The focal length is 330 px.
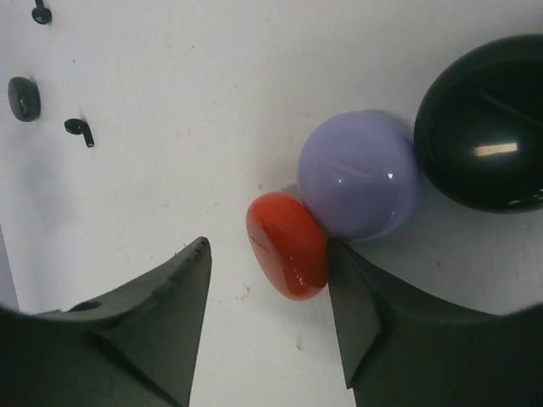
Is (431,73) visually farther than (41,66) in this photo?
No

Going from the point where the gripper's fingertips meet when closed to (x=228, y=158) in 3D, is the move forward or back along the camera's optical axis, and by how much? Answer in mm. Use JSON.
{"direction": "forward", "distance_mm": 37}

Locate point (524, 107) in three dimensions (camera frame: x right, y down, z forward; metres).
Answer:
(0.065, -0.026, 0.085)

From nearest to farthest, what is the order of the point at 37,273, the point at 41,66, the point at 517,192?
the point at 517,192
the point at 41,66
the point at 37,273

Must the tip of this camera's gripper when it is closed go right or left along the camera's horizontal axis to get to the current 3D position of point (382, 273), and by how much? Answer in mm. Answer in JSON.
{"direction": "right", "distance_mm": 35}

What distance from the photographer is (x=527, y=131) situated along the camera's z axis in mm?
85

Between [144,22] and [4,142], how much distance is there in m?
0.43

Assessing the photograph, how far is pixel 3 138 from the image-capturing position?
496 mm

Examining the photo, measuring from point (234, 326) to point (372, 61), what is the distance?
0.17 m

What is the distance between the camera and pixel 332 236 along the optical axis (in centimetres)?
13.6

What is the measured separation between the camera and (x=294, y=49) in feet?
0.49

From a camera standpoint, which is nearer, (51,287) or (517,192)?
(517,192)

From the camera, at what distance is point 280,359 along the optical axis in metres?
0.19

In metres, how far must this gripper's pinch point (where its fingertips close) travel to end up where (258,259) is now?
0.02

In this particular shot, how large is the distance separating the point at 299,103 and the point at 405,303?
0.10m

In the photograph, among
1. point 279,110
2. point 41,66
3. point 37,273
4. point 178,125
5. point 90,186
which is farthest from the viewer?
point 37,273

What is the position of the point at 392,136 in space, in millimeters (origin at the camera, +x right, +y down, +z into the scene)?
(40, -23, 111)

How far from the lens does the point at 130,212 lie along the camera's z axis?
0.27 meters

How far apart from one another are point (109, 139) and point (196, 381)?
8.14 inches

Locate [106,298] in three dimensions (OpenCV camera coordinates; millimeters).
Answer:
(-41, 23, 82)

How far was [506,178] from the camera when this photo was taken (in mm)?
90

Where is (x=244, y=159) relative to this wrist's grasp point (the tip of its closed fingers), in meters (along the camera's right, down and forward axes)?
(-0.014, -0.042, 0.029)

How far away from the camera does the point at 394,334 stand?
6.9 centimetres

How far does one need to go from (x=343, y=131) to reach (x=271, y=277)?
7.3cm

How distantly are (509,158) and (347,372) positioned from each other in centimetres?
8.3

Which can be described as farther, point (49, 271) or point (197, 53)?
point (49, 271)

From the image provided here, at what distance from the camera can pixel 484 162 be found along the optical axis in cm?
9.2
